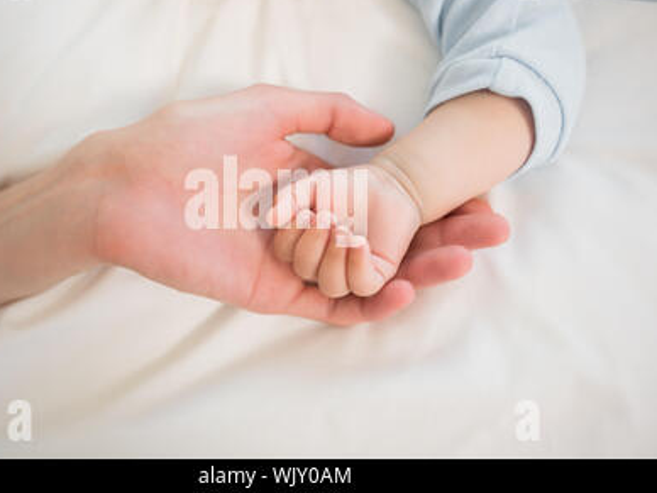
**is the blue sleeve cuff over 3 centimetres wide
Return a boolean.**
True

